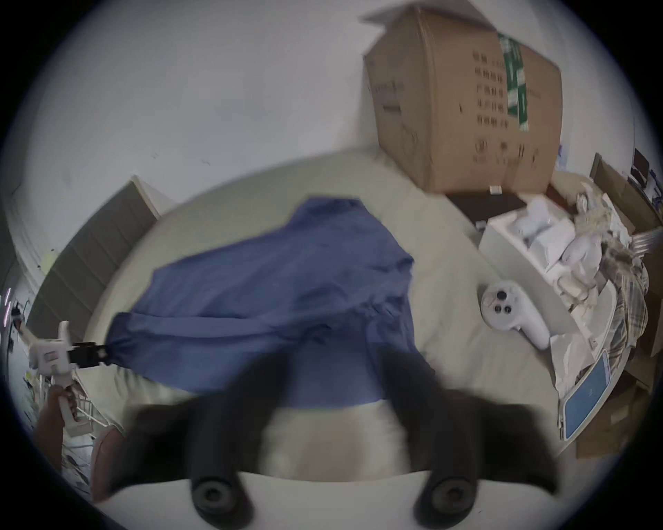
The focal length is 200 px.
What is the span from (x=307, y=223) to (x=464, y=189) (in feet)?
1.404

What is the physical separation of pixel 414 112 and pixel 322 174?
38.0 centimetres

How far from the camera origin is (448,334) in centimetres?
21.2

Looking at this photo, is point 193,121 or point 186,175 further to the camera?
point 186,175

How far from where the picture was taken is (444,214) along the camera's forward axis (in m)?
0.376

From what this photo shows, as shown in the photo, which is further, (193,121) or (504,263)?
(193,121)

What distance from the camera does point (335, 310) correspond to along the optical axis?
0.767ft

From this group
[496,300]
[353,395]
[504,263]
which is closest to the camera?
[353,395]

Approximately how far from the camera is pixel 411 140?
1.482 feet

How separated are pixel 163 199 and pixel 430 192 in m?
1.513

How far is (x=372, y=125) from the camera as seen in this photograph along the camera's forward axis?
79.6 cm

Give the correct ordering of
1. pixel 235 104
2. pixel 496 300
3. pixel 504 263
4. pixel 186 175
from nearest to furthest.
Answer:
pixel 496 300 < pixel 504 263 < pixel 235 104 < pixel 186 175

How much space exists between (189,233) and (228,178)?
53.9cm

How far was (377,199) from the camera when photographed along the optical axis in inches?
18.02

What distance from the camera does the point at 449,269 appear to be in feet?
0.915

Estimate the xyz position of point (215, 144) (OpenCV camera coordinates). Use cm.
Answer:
(-61.7, -64.6, 79.6)

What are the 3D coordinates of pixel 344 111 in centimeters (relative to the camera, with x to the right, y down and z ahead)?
(6.4, -73.6, 74.7)

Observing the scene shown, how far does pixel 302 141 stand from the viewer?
84.9 cm

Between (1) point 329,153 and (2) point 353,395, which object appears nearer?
(2) point 353,395

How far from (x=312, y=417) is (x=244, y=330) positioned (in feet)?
0.458

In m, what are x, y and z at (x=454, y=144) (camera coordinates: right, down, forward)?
(0.287, -0.282, 0.342)

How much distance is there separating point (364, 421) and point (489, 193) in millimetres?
604

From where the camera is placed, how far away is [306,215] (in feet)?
1.372
